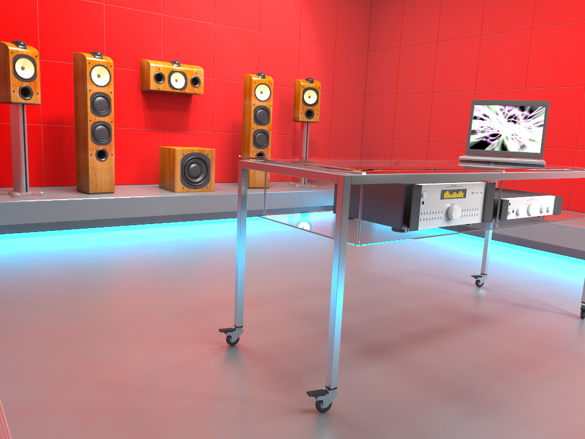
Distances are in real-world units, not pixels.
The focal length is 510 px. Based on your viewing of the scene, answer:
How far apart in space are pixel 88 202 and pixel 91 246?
46 centimetres

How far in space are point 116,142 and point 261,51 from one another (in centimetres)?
174

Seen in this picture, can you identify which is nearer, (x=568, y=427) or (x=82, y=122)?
(x=568, y=427)

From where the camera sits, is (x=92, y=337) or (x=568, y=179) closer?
(x=92, y=337)

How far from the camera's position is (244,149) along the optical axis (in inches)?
187

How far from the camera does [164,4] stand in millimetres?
4452

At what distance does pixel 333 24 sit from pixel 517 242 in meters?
3.11

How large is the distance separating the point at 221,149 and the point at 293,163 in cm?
362

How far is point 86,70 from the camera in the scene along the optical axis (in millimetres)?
3648

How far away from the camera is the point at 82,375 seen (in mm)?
1582

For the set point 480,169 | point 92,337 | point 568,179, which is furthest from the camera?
point 568,179

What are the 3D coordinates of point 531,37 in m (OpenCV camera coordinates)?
(2.05, -1.56, 4.34)

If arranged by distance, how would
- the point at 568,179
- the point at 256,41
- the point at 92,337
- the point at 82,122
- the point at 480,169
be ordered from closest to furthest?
the point at 480,169
the point at 92,337
the point at 82,122
the point at 568,179
the point at 256,41

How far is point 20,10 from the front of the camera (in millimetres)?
3830

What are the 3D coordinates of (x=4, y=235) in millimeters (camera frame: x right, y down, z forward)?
(-1960, 107, 3452)

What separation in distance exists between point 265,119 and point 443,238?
1882 millimetres

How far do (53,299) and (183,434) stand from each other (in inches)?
48.6

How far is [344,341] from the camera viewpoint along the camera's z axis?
1941mm

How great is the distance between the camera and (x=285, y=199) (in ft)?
15.1

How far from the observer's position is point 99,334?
1.90m

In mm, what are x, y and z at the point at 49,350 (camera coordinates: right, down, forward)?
(-837, 451, 1749)

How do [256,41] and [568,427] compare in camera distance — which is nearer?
[568,427]

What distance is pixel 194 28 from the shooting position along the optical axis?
15.3 ft
